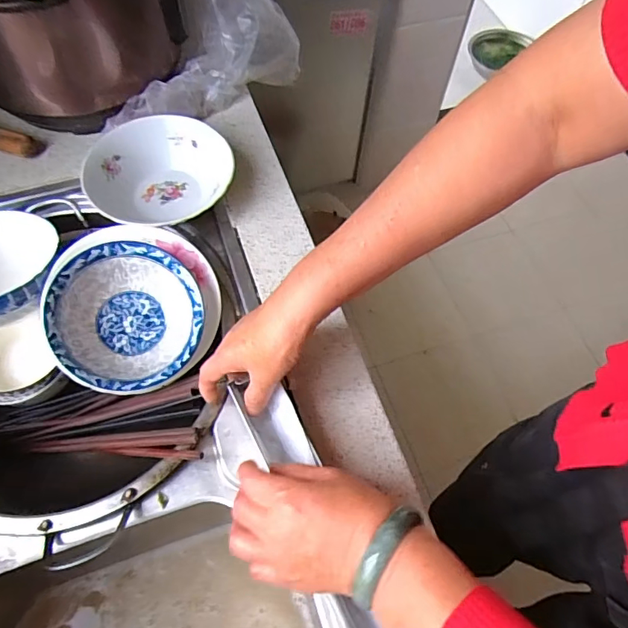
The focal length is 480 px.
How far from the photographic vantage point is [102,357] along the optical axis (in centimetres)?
49.3

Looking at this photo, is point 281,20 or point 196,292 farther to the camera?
point 281,20

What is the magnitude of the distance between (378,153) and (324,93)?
0.306m

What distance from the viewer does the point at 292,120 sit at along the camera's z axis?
4.035 feet

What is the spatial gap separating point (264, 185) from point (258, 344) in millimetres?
283

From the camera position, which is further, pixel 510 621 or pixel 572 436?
pixel 572 436

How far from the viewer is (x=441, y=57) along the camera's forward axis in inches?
47.85

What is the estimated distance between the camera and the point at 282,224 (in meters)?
0.565

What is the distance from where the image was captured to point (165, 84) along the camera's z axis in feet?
1.960

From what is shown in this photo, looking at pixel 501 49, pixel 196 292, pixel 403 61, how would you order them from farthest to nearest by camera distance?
pixel 501 49 → pixel 403 61 → pixel 196 292

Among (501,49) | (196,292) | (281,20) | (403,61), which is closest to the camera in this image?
(196,292)

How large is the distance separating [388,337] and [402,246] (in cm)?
95.5

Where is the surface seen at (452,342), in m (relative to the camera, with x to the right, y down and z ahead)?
(0.373, 0.077, 1.282)

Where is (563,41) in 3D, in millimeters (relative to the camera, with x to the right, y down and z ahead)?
(142, -155, 270)

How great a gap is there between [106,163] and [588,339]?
4.012 ft

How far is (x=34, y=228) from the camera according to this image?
1.784 feet

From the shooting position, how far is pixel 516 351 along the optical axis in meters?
1.278

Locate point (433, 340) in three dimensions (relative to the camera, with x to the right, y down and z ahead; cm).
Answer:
(32.2, 7.2, 128.2)

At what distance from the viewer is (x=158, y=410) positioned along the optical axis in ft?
1.601

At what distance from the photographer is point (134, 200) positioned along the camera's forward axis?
22.46 inches

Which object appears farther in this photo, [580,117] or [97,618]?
[97,618]

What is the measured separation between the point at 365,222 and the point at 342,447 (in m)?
0.221

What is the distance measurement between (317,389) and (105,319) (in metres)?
0.240
